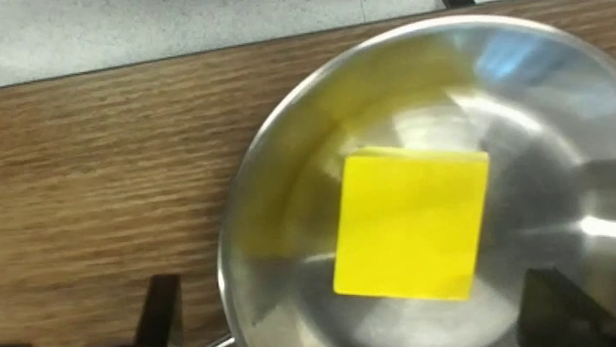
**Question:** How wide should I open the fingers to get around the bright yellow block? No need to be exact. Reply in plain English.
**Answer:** Probably around 4 centimetres.

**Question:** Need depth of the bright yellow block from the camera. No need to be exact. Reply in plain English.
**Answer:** The bright yellow block sits about 17 centimetres away.

